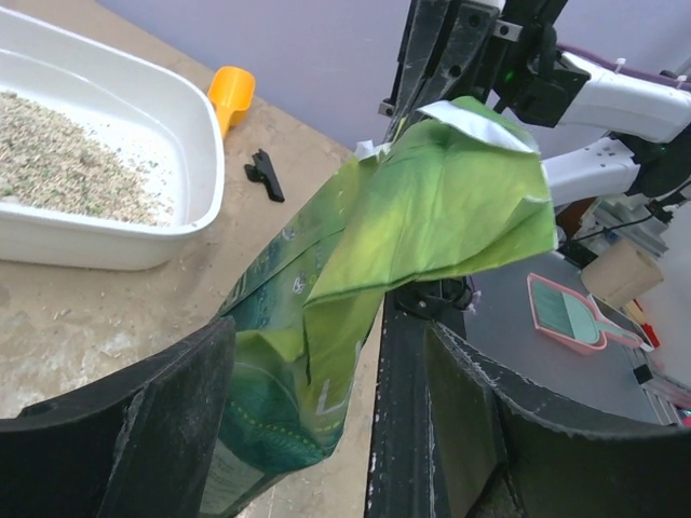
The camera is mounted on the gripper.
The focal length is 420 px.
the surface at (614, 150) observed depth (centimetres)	52
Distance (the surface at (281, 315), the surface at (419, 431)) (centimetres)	27
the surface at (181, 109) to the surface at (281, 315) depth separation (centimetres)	28
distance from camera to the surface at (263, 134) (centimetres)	66
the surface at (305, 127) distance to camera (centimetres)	74
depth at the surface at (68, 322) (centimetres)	33
